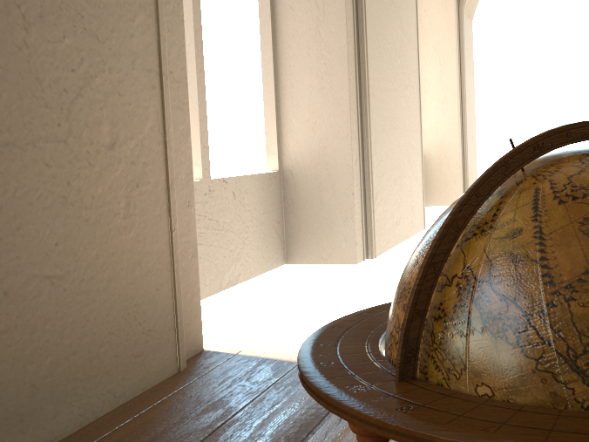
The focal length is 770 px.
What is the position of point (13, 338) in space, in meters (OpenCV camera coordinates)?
(-1.30, 0.54, 3.70)

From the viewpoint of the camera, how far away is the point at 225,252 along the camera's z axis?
796 centimetres

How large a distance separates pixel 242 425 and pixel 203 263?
11.8ft

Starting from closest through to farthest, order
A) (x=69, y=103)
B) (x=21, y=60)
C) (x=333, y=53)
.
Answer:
(x=21, y=60), (x=69, y=103), (x=333, y=53)

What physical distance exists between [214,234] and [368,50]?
3.28 meters

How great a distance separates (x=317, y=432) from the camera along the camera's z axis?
3852 millimetres

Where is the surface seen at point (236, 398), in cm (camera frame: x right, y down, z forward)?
(-33, 101, 446)

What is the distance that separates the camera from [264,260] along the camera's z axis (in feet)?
29.1

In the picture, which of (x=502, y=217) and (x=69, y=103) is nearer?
(x=502, y=217)

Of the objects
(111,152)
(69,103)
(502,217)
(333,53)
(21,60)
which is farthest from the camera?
(333,53)

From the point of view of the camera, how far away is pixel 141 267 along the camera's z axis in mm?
4698

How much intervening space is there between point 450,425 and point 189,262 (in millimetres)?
4362

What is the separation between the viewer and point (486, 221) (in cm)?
142

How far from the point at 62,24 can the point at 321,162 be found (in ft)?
17.6

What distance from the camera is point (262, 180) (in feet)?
29.1

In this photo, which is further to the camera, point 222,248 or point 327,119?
point 327,119

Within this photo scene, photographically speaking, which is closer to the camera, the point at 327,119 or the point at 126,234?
the point at 126,234

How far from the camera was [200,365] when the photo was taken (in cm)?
520

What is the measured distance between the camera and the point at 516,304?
1.28m

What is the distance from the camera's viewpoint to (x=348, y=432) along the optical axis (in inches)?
150

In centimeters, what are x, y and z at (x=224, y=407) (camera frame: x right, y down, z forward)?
(-38, 103, 432)

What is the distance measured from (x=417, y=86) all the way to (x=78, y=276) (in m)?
8.82

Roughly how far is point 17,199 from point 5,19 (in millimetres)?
833
